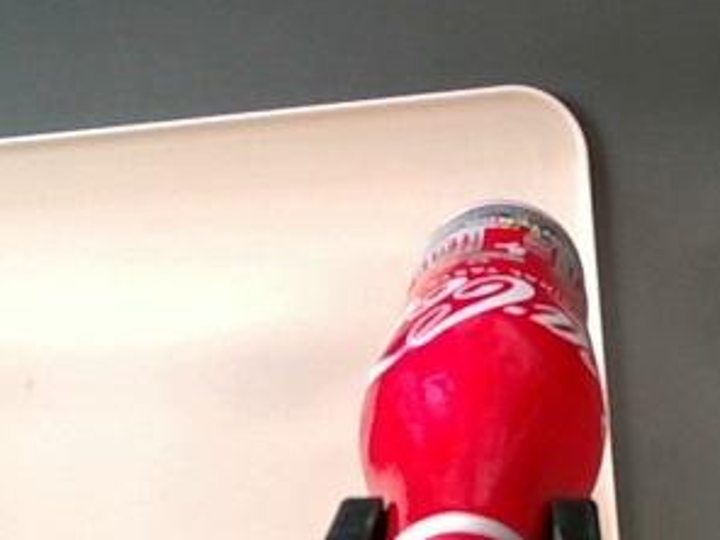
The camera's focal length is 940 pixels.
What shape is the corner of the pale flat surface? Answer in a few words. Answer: Rounded
Need to know the nearer one: the point at (203, 186) or the point at (480, 256). Answer: point at (480, 256)
Which sits in front relative to the camera, the point at (193, 23) or the coke bottle seen at (480, 446)? Answer: coke bottle seen at (480, 446)
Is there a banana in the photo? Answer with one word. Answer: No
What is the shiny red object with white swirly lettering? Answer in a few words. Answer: A Coca-Cola bottle
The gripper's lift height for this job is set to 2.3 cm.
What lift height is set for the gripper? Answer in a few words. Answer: 2.3 cm
